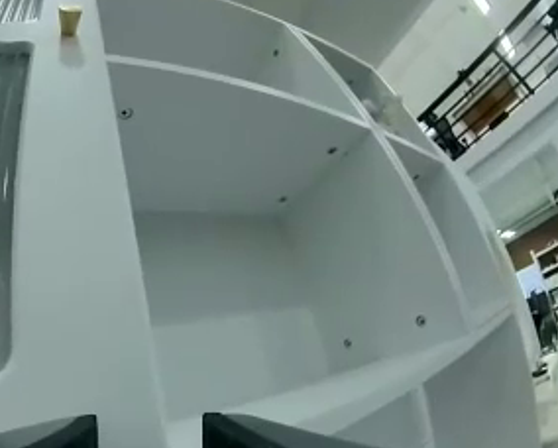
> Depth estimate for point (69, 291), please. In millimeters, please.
97 millimeters from the camera.
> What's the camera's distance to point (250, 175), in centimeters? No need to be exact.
49 centimeters from the camera.
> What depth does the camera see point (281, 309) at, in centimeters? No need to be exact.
Roughly 52 centimeters.
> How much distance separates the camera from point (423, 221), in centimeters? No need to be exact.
The camera is 43 centimeters from point (423, 221).
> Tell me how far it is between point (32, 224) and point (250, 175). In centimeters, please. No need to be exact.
It's about 40 centimeters.
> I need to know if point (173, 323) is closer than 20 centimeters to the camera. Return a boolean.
False
